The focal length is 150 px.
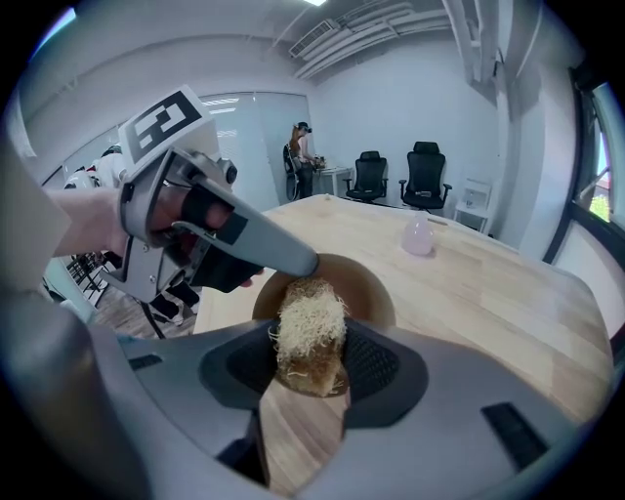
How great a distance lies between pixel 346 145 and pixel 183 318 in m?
3.60

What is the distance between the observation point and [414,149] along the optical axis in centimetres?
155.7

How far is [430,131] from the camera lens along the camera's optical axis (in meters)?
1.35

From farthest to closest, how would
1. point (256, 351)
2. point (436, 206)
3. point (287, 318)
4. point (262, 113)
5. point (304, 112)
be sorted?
point (304, 112) → point (262, 113) → point (436, 206) → point (287, 318) → point (256, 351)

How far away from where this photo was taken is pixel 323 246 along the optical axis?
39.4cm

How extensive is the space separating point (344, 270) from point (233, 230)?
3.45 inches

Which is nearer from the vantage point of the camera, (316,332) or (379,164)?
(316,332)

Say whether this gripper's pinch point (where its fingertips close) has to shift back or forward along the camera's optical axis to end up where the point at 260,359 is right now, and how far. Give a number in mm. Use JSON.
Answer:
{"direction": "back", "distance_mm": 40}

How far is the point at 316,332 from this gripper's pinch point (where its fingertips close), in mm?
31

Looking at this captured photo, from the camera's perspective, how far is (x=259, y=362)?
0.07 metres

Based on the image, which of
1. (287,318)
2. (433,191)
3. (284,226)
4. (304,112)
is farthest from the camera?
(304,112)

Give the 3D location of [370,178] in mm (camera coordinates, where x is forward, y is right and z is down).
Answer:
(2152, 935, -1109)

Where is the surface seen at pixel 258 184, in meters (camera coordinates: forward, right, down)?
(2.440, -0.970, -1.134)

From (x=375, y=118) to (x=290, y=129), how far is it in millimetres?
1580

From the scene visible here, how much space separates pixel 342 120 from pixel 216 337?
10.740 feet

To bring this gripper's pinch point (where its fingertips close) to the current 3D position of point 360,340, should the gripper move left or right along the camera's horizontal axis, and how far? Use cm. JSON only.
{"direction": "right", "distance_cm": 3.2}

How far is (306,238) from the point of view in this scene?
1.468ft

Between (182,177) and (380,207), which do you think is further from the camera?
(380,207)

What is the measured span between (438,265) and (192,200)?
0.40 m

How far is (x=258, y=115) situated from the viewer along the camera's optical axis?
1.96 meters

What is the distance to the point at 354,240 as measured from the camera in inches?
15.51

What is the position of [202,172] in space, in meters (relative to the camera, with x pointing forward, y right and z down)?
(0.072, -0.067, -0.046)

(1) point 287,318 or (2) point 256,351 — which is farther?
(1) point 287,318

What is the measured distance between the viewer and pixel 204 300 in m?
0.27

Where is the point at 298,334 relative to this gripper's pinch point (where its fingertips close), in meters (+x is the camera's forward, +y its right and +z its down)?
(-0.028, -0.001, -0.002)

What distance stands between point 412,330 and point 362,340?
0.17 metres

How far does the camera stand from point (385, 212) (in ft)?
1.77
